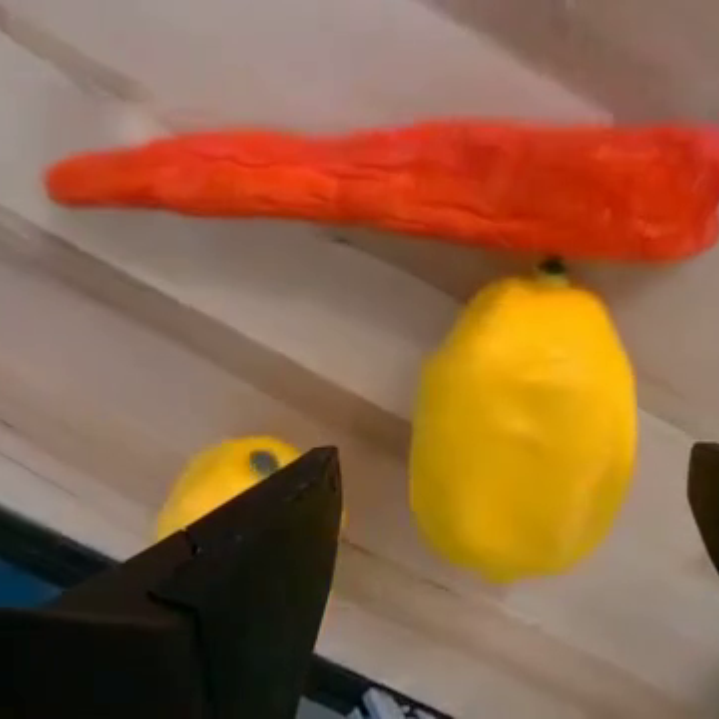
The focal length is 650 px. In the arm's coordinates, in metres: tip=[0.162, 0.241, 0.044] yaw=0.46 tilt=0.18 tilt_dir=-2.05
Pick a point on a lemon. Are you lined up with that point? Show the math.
Lemon: at (520, 424)
Spot straight below the gripper: (525, 422)
Error right in the picture ~ 0.000 m
Error up in the picture ~ -0.001 m
Picture right, in the arm's axes = (cos(yaw), sin(yaw)) = (cos(0.46), sin(0.46)) = (0.896, 0.444)
Picture up, in the arm's axes = (-sin(yaw), cos(yaw)) = (-0.444, 0.896)
Move = error right * picture right + error up * picture up = 0.000 * (0.896, 0.444) + (-0.001) * (-0.444, 0.896) = (0.000, -0.001) m
Goal = tip + move = (0.162, 0.241) + (0.000, -0.001) = (0.162, 0.240) m
Length of the move = sqrt(0.000**2 + (-0.001)**2) = 0.001 m
Lined up (within 0.02 m)? 0.001 < 0.02, so yes
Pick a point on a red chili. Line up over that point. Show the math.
Red chili: at (404, 188)
Spot straight below the gripper: (525, 422)
Error right in the picture ~ -0.026 m
Error up in the picture ~ 0.038 m
Picture right, in the arm's axes = (cos(yaw), sin(yaw)) = (cos(0.46), sin(0.46)) = (0.896, 0.444)
Picture up, in the arm's axes = (-sin(yaw), cos(yaw)) = (-0.444, 0.896)
Move = error right * picture right + error up * picture up = -0.026 * (0.896, 0.444) + 0.038 * (-0.444, 0.896) = (-0.040, 0.023) m
Goal = tip + move = (0.162, 0.241) + (-0.040, 0.023) = (0.122, 0.264) m
Length of the move = sqrt((-0.040)**2 + 0.023**2) = 0.046 m
Lined up before moving (within 0.02 m)? 0.046 >= 0.02, so no
